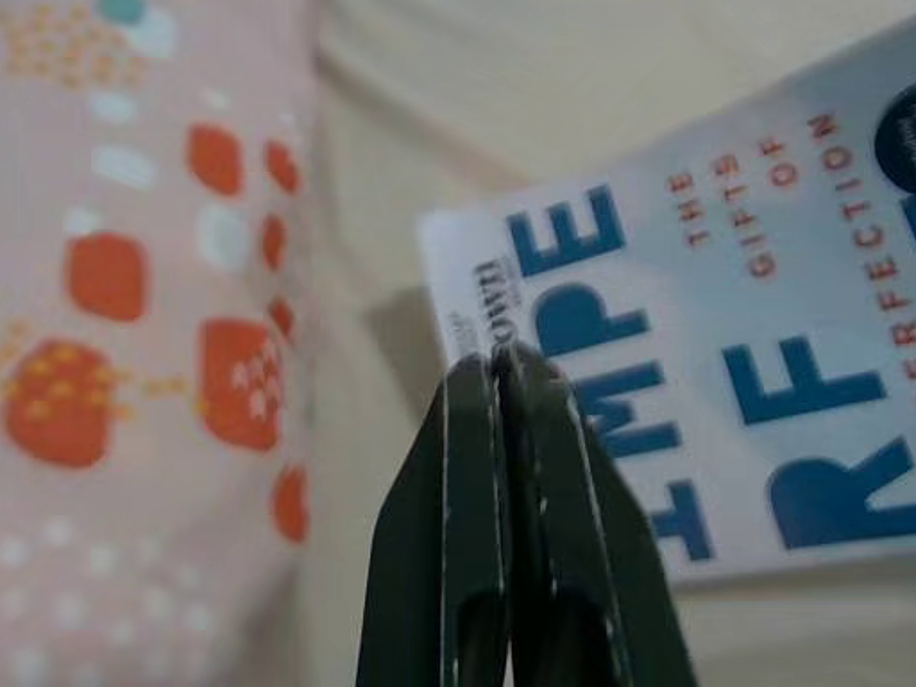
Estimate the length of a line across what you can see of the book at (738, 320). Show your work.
Real span ≈ 14.5 cm
Endpoints: (713, 115), (770, 570)
Span in the image = √((770 − 713)² + (570 − 115)²) = 459 px
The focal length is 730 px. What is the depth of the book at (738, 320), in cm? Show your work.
Distance from the camera = focal length × real span ÷ span in the image = 730 × 14.5 ÷ 459 = 23.1 cm
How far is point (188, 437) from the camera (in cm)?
21.1
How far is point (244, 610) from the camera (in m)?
0.198
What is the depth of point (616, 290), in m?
0.255
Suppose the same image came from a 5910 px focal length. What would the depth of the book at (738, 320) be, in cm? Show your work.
Distance from the camera = focal length × real span ÷ span in the image = 5910 × 14.5 ÷ 459 = 186.7 cm
